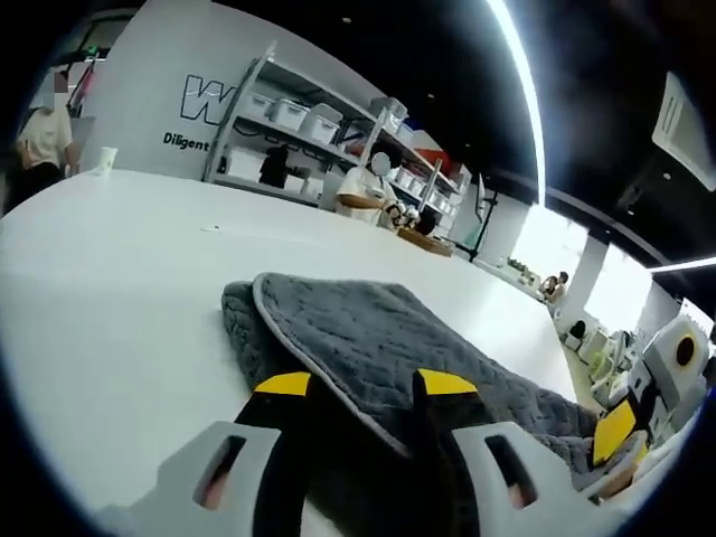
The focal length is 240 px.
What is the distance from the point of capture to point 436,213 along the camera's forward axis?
4.26 m

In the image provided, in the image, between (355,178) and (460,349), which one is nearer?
(460,349)

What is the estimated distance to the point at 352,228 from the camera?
0.93 metres

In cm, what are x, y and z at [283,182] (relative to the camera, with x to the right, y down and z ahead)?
(-80.8, -87.9, 225.0)

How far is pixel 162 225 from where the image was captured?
256 mm

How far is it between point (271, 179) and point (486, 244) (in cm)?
496.1

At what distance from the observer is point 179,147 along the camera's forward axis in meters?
1.58

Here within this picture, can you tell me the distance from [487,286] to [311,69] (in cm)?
289.4

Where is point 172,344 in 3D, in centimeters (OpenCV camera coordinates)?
(-12.4, 5.0, 11.2)

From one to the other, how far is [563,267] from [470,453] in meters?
6.10

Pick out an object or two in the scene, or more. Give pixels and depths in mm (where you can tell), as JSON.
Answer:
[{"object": "white table", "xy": [102, 269]}, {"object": "folded grey quilted towel", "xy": [368, 337], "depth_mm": 192}, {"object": "shelving rack", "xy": [291, 134], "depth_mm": 1821}]

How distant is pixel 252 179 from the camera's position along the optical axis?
6.529 ft

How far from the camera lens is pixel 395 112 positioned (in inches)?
96.02

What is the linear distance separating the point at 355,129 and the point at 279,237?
9.651 feet

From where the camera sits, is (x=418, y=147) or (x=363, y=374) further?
(x=418, y=147)

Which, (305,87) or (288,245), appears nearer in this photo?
(288,245)

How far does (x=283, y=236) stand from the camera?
1.463 feet

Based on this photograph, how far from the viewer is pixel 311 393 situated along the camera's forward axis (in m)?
0.09
